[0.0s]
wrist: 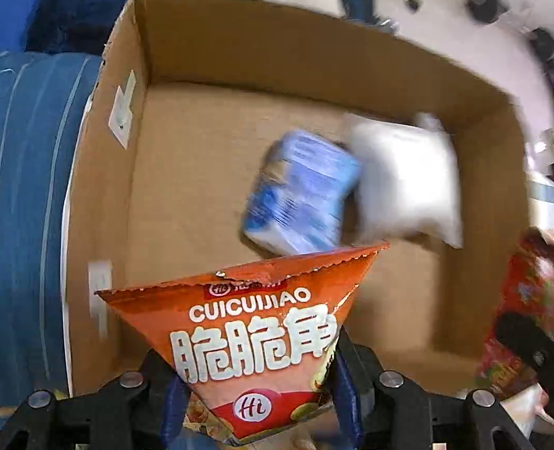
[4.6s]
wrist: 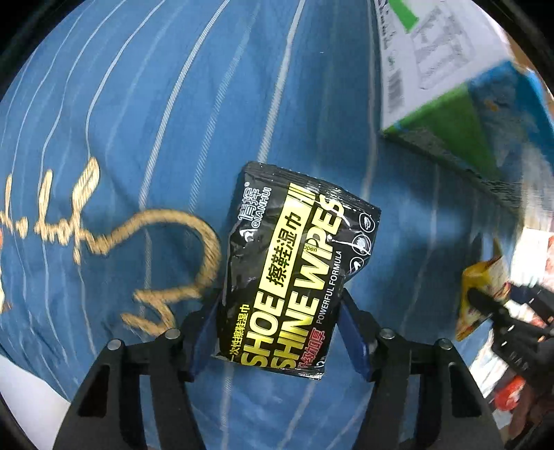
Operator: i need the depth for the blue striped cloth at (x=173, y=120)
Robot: approx. 0.094 m
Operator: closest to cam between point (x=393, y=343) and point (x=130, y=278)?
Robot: point (x=393, y=343)
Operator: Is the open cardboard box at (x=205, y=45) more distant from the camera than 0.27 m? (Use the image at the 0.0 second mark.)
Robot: no
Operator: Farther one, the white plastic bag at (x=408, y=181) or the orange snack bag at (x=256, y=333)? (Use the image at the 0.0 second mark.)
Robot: the white plastic bag
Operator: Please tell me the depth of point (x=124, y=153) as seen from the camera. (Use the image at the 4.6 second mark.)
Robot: approx. 0.091 m
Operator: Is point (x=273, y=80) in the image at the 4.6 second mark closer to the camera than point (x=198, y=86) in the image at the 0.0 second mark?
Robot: yes
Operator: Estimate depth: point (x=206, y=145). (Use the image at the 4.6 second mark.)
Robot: approx. 0.099 m
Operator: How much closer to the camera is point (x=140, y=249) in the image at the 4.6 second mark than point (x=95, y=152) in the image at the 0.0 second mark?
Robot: 0.062 m
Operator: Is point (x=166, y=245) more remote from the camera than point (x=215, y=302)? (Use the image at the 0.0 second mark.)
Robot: yes
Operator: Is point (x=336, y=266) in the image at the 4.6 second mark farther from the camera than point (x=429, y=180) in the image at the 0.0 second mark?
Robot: no
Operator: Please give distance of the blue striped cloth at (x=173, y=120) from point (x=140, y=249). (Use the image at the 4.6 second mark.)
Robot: approx. 0.074 m
